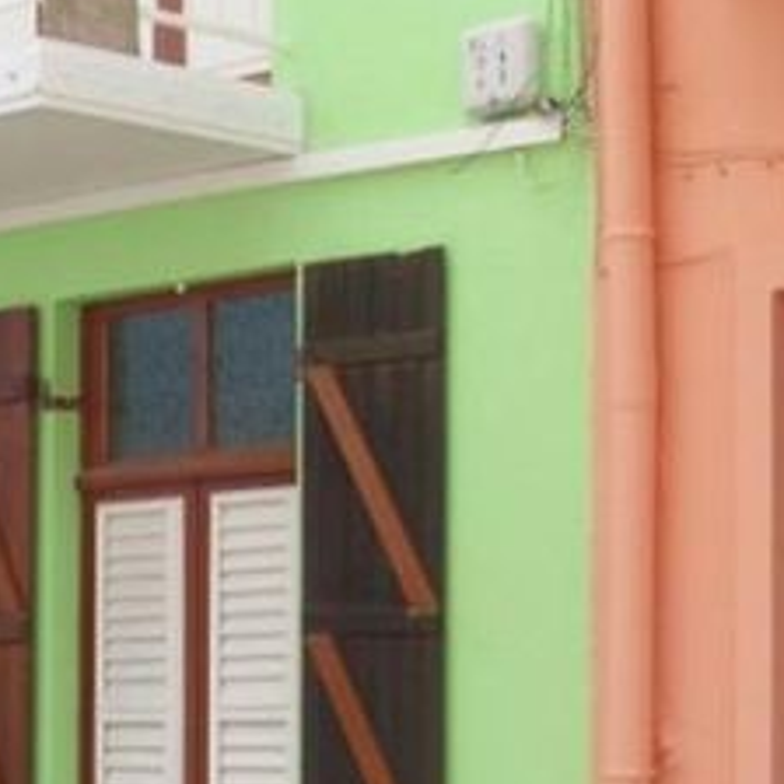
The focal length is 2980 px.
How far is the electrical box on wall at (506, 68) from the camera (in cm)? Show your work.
Opposite edges: (502, 19), (502, 119)
Real size ≈ 25.0 cm
Size in the image = 119 - 19 = 100 px
Depth = focal length × real size / size in the image = 2980 × 25.0 / 100 = 745.0 cm
